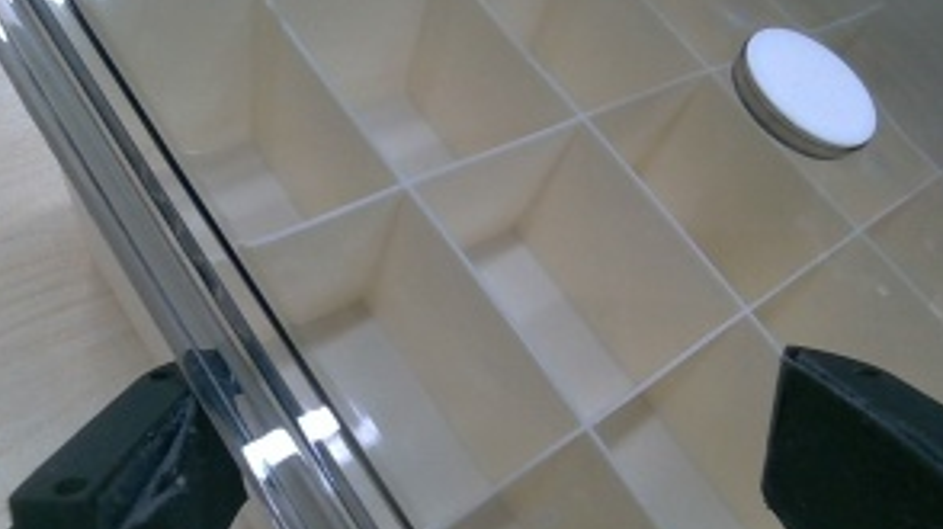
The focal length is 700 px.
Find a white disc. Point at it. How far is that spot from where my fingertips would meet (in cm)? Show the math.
Where the fingertips would meet: pixel (492, 389), depth ≈ 11.4 cm
White disc: pixel (803, 91), depth ≈ 15.7 cm
Ahead = object depth − fingertip depth = 15.7 − 11.4 = 4.3 cm
Right of the fingertips ≈ 7.4 cm
Down from the fingertips ≈ -6.5 cm
Distance = √(ahead² + right² + down²) = √(4.3² + 7.4² + (-6.5)²) = 10.7 cm
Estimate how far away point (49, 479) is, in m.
0.065
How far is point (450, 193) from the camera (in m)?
0.167
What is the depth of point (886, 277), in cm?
19.3
